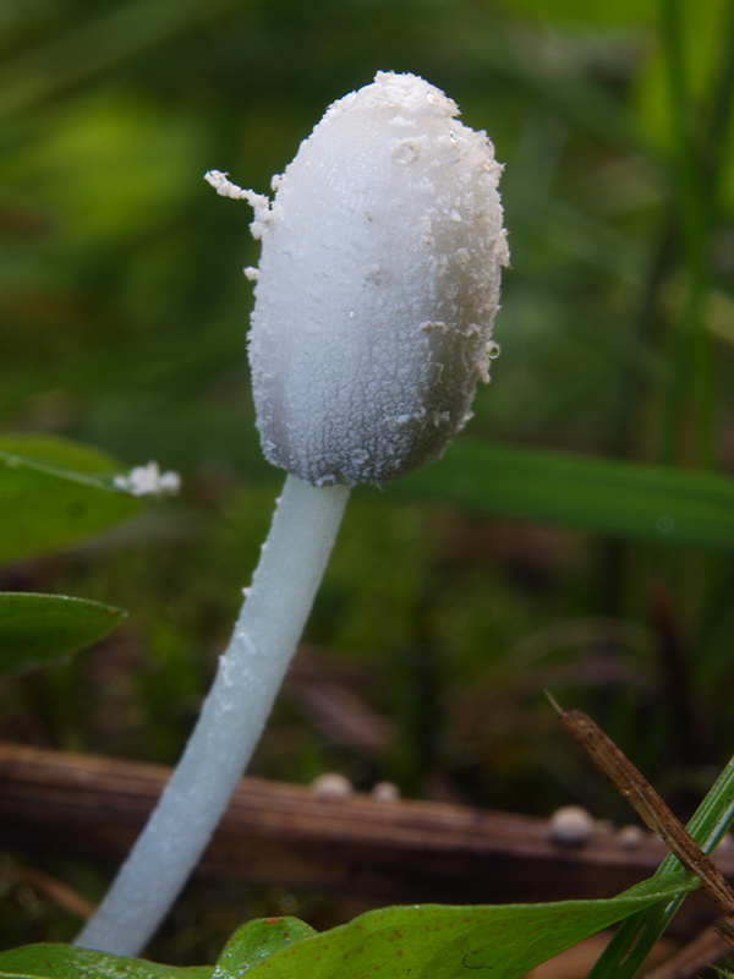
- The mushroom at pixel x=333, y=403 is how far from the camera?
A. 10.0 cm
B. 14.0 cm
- A.
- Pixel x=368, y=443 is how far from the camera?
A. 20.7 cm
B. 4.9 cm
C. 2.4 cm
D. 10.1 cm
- D.
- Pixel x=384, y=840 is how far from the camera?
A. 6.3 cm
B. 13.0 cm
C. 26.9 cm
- B.
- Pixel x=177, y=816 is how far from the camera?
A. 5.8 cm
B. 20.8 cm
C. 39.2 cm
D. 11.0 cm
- D.
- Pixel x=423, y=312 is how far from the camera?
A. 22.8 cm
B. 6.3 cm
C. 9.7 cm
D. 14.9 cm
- C.
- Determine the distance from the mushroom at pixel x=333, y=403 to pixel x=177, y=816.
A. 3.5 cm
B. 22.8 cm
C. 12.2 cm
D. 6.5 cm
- A.
